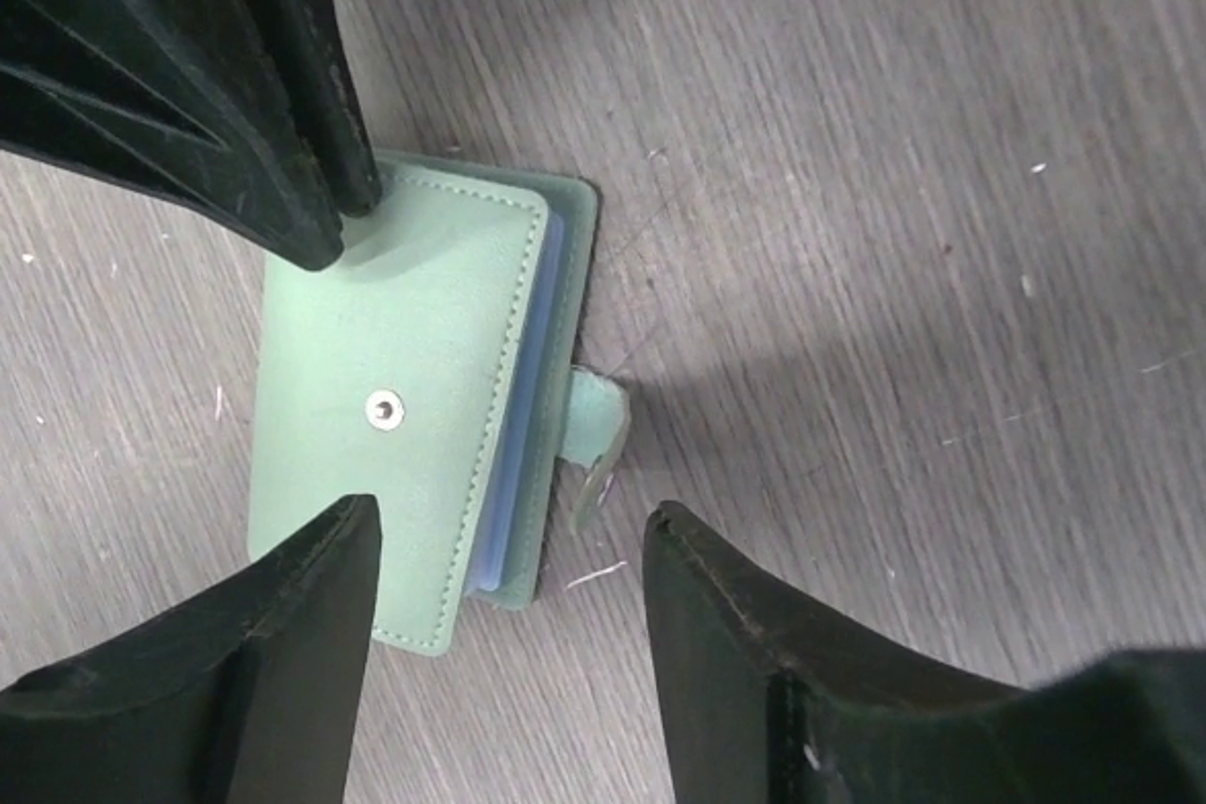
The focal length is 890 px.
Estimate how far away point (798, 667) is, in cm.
7.7
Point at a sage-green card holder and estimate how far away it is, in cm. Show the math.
Location: (427, 405)
Edge pixels: (421, 652), (461, 165)
Apparent size = √((461 − 421)² + (652 − 165)²) = 489 px
True size ≈ 10.6 cm
Depth = focal length × true size ÷ apparent size = 890 × 10.6 ÷ 489 = 19.3 cm
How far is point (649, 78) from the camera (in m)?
0.18
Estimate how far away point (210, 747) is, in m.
0.07
